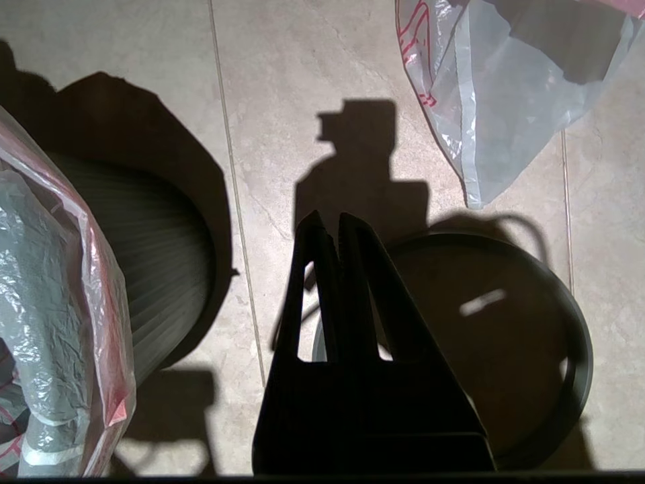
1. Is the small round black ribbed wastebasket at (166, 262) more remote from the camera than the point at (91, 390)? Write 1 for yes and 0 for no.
1
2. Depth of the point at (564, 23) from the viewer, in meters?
0.30 meters
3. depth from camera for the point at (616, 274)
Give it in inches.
16 inches
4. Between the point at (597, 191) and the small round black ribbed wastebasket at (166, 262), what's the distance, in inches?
15 inches
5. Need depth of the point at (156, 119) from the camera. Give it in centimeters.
43 centimeters
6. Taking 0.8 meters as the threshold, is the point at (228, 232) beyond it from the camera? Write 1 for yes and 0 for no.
0
